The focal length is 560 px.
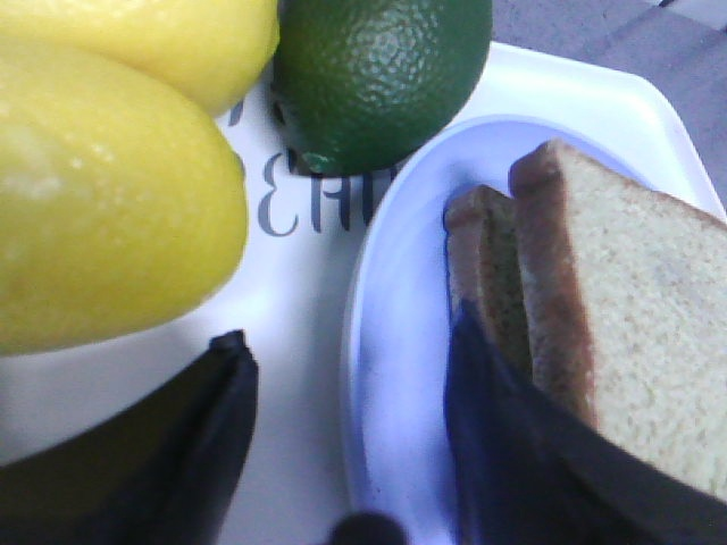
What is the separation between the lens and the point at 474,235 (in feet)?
0.610

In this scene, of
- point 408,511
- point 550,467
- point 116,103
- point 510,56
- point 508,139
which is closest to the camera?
point 550,467

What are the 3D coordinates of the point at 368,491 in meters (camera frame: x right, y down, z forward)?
(0.001, 0.055, 0.126)

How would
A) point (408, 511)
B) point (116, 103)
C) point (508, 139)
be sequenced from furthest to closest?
point (508, 139)
point (408, 511)
point (116, 103)

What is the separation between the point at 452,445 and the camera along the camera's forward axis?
11.6 cm

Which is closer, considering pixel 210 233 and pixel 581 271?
pixel 210 233

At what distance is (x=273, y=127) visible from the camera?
0.617 ft

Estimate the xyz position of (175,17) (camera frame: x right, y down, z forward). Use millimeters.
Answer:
(-39, -47, 115)

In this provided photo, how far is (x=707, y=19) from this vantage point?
0.505 metres

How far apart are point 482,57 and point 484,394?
0.116 meters

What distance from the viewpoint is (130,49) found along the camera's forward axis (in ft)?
0.359

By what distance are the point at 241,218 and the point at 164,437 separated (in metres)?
0.054

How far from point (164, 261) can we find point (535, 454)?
69 millimetres

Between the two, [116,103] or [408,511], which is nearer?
[116,103]

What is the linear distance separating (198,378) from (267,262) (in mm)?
78

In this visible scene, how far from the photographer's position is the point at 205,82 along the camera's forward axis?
0.126 meters

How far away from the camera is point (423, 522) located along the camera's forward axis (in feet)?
0.527

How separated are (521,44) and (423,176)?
166 mm

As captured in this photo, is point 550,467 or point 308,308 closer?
point 550,467

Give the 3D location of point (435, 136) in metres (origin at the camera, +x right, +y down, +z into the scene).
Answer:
(0.023, -0.036, 0.182)

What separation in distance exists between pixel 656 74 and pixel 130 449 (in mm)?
434

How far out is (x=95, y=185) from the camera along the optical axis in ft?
0.296

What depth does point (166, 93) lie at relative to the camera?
0.108 m
